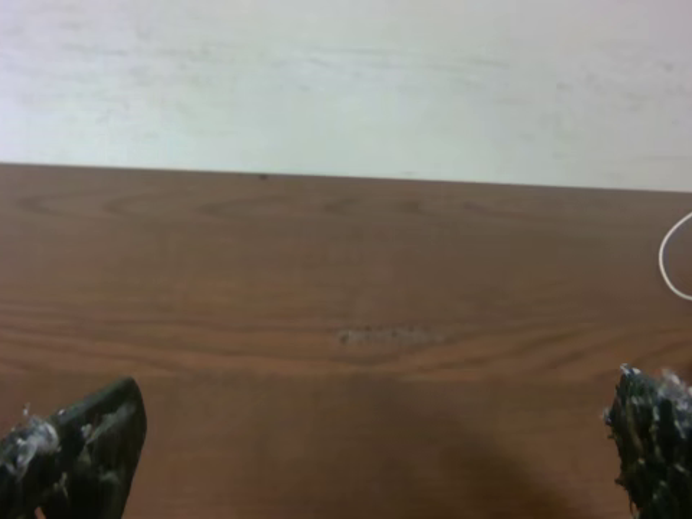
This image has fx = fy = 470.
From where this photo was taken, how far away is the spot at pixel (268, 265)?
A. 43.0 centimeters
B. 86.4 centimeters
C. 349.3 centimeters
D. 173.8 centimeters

A

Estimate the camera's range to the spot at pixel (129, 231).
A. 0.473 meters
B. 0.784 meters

A

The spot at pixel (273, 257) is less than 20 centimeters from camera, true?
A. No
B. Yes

A

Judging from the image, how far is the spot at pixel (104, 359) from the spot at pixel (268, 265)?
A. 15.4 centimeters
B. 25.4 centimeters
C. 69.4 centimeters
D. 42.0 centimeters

A

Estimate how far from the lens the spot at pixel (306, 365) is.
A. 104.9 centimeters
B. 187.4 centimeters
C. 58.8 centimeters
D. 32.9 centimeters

D

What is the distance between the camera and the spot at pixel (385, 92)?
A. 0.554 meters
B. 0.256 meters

A

